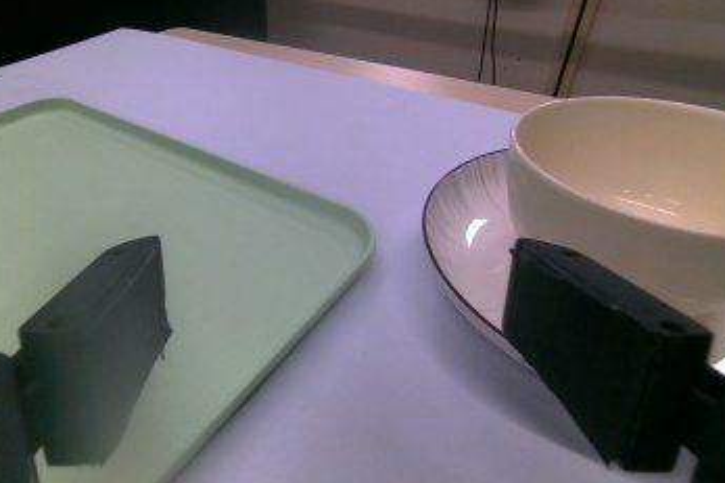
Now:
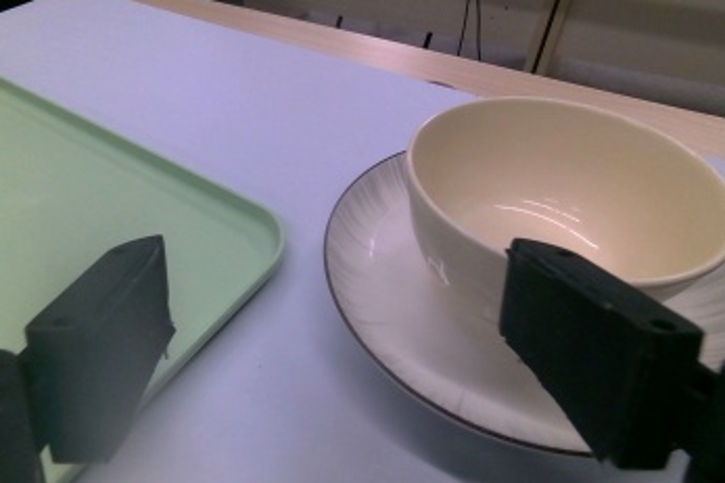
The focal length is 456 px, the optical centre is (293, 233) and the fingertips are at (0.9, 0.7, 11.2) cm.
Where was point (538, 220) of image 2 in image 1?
[631, 216]
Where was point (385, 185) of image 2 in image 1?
[467, 186]
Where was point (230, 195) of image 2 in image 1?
[311, 197]
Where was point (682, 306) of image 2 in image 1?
out of view
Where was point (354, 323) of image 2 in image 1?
[465, 311]
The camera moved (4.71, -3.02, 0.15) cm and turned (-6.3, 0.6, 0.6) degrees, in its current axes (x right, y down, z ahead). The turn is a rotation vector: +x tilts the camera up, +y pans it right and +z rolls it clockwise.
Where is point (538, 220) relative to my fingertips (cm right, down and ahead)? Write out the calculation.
Same point in image 1: (631, 216)
Lens distortion: small
Corrected for the turn = (631, 216) rotated by (6.3, -0.6, -0.6) degrees = (627, 162)
Disparity in x = 627 - 538 = 89 px
Pixels from centre = 627 - 293 = 334 px
Depth = (focal length * move right - pixels from centre * move ahead) / disparity = (456 * 4.71 - 334 * 0.15) / 89 = (2147.76 - 50.1) / 89 = 2097.66 / 89 = 23.6 cm
Right of the camera = (x - centre x) * depth / focal length = (538 - 293) * 23.6 / 456 = 12.7 cm
Down from the camera = (y - centre y) * depth / focal length = (220 - 233) * 23.6 / 456 = -0.7 cm
From the fingertips = (right, down, depth) - fingertips = (12.7, -0.7, 23.6) - (0.9, 0.7, 11.2) = (11.8, -1.4, 12.4) cm
Would closing now pinch that exact spot? no
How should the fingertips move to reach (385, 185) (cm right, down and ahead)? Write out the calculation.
Same point in image 1: (467, 186)
Lens distortion: small
Corrected for the turn = (467, 186) rotated by (6.3, -0.6, -0.6) degrees = (464, 133)
Disparity in x = 464 - 385 = 79 px
Pixels from centre = 464 - 293 = 171 px
Depth = (focal length * move right - pixels from centre * move ahead) / disparity = (456 * 4.71 - 171 * 0.15) / 79 = (2147.76 - 25.65) / 79 = 2122.11 / 79 = 26.9 cm
Right of the camera = (x - centre x) * depth / focal length = (385 - 293) * 26.9 / 456 = 5.4 cm
Down from the camera = (y - centre y) * depth / focal length = (185 - 233) * 26.9 / 456 = -2.8 cm
From the fingertips = (right, down, depth) - fingertips = (5.4, -2.8, 26.9) - (0.9, 0.7, 11.2) = (4.5, -3.5, 15.7) cm
Would closing now pinch that exact spot? no
